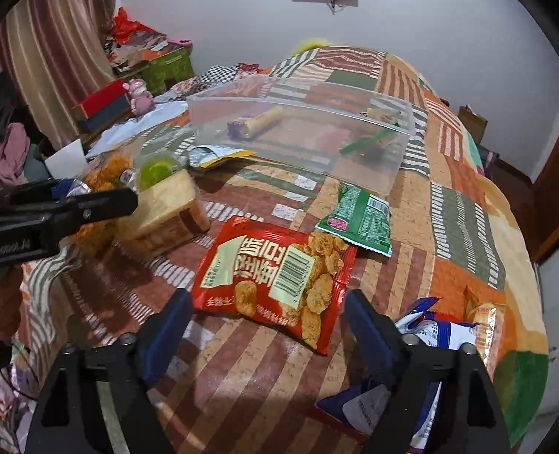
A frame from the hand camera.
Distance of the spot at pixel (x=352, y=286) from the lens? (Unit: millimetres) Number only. 143
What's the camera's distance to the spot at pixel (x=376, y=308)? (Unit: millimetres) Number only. 133
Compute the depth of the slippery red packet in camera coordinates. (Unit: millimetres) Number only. 123
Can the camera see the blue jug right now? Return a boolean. false
